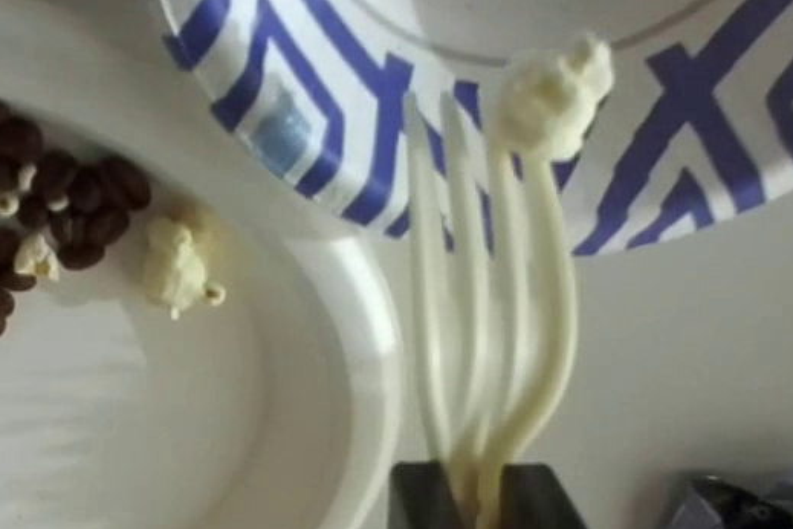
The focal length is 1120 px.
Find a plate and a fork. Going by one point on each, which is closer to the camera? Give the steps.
Plate: pixel (136, 457), depth: about 29.1 cm
Fork: pixel (503, 320), depth: about 16.8 cm
Depths: 16.8 < 29.1
Closer to the camera: fork
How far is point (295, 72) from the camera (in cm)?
18.7
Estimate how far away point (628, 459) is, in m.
0.312
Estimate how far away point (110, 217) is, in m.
0.230
